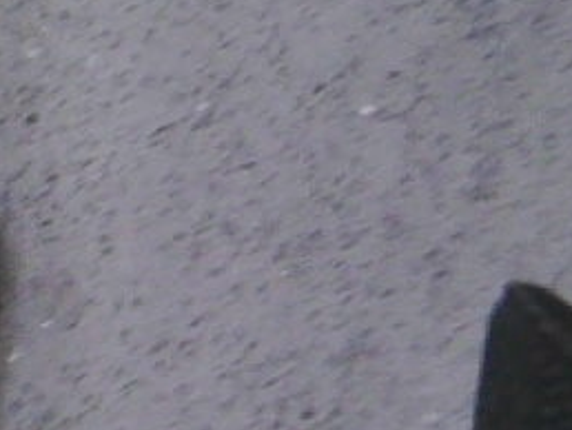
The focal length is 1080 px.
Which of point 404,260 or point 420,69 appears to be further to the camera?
point 420,69

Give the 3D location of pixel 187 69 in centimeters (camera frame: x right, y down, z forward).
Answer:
(-2.5, -3.7, 27.9)

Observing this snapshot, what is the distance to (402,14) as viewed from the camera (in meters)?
0.295

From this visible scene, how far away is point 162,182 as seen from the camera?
10.22 inches

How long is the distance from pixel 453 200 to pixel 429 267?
2.0 centimetres

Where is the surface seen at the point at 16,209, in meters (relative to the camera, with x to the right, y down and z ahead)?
(-0.063, -0.001, 0.252)

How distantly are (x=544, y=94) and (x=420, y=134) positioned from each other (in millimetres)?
36

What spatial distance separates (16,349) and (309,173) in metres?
0.080

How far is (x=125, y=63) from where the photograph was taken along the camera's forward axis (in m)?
0.279

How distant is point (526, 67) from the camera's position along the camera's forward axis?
288mm

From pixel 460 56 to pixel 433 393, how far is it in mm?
95

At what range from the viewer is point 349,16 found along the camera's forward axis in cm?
29.3

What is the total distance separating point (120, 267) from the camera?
0.809ft

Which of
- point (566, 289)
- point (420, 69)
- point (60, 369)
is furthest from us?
point (420, 69)

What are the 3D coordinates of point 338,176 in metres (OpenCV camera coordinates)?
(0.012, -0.009, 0.265)

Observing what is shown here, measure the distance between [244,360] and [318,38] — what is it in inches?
3.73

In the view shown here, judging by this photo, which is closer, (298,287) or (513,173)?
(298,287)

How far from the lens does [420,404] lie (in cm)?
23.5

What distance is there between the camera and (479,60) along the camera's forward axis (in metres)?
0.289

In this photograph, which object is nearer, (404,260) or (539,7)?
(404,260)

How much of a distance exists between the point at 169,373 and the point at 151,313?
0.014 m

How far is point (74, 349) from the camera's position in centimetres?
23.5

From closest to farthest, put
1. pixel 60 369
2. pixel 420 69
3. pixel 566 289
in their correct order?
pixel 60 369 → pixel 566 289 → pixel 420 69
